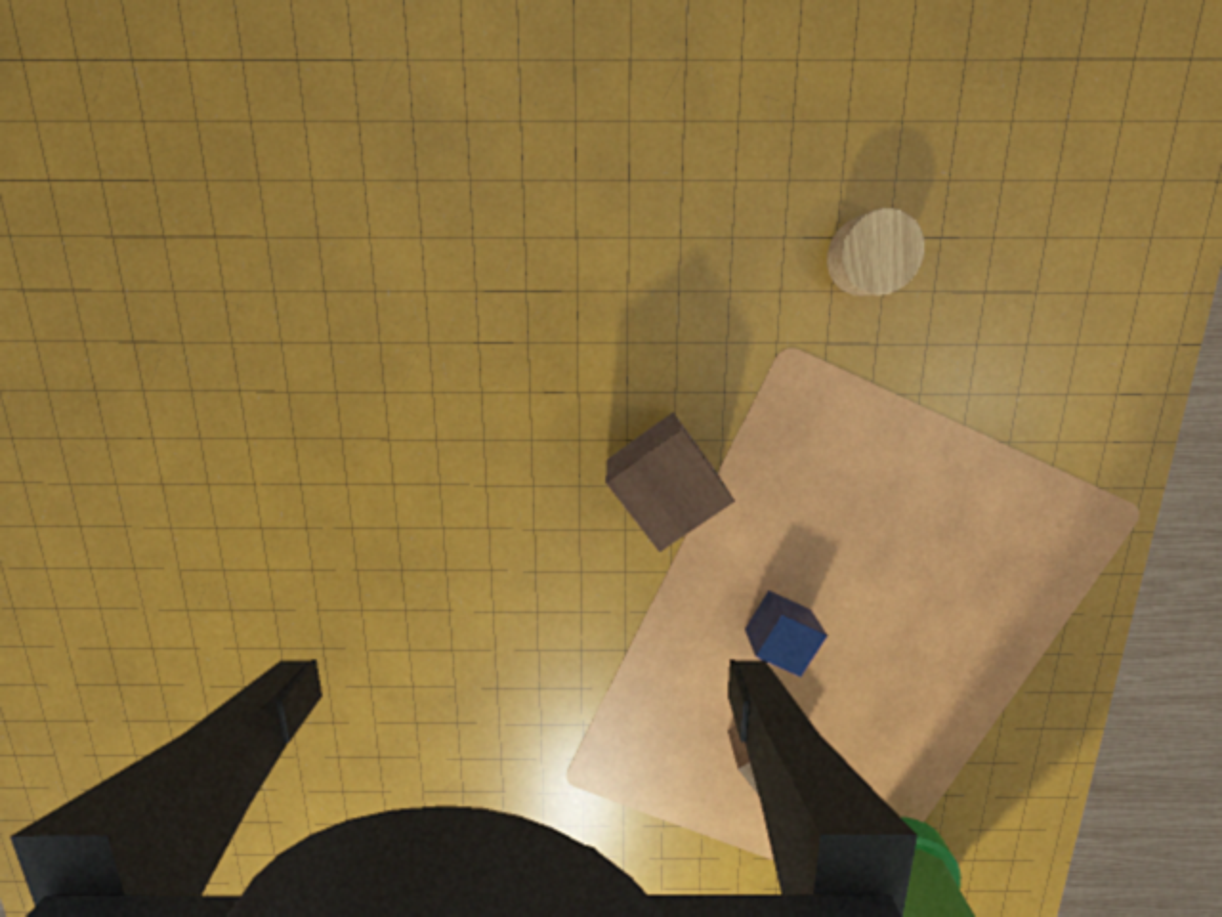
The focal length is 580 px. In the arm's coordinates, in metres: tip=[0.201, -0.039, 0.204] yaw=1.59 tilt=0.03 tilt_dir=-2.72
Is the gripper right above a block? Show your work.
Block: at (785, 633)
Going straight down, the gripper lands at: (580, 451)
Error right in the picture ≈ 0.125 m
Error up in the picture ≈ -0.106 m
Picture right, in the arm's axes = (cos(yaw), sin(yaw)) = (cos(1.59), sin(1.59)) = (-0.019, 1.000)
Picture up, in the arm's axes = (-sin(yaw), cos(yaw)) = (-1.000, -0.019)
Move = error right × picture right + error up × picture up = 0.125 × (-0.019, 1.000) + (-0.106) × (-1.000, -0.019) = (0.104, 0.127) m
Goal = tip + move = (0.201, -0.039) + (0.104, 0.127) = (0.305, 0.088) m
Length of the move = √(0.104² + 0.127²) = 0.164 m
Lined up (within 0.02 m)? 0.164 ≥ 0.02, so no
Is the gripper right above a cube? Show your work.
Cube: at (667, 482)
Going straight down, the gripper lands at: (580, 451)
Error right in the picture ≈ 0.050 m
Error up in the picture ≈ -0.005 m
Picture right, in the arm's axes = (cos(yaw), sin(yaw)) = (cos(1.59), sin(1.59)) = (-0.019, 1.000)
Picture up, in the arm's axes = (-sin(yaw), cos(yaw)) = (-1.000, -0.019)
Move = error right × picture right + error up × picture up = 0.050 × (-0.019, 1.000) + (-0.005) × (-1.000, -0.019) = (0.004, 0.050) m
Goal = tip + move = (0.201, -0.039) + (0.004, 0.050) = (0.205, 0.011) m
Length of the move = √(0.004² + 0.050²) = 0.050 m
Lined up (within 0.02 m)? 0.050 ≥ 0.02, so no
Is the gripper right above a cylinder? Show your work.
Cylinder: at (875, 253)
Going straight down, the gripper lands at: (580, 451)
Error right in the picture ≈ 0.159 m
Error up in the picture ≈ 0.113 m
Picture right, in the arm's axes = (cos(yaw), sin(yaw)) = (cos(1.59), sin(1.59)) = (-0.019, 1.000)
Picture up, in the arm's axes = (-sin(yaw), cos(yaw)) = (-1.000, -0.019)
Move = error right × picture right + error up × picture up = 0.159 × (-0.019, 1.000) + 0.113 × (-1.000, -0.019) = (-0.116, 0.157) m
Goal = tip + move = (0.201, -0.039) + (-0.116, 0.157) = (0.085, 0.118) m
Length of the move = √((-0.116)² + 0.157²) = 0.195 m
Lined up (within 0.02 m)? 0.195 ≥ 0.02, so no
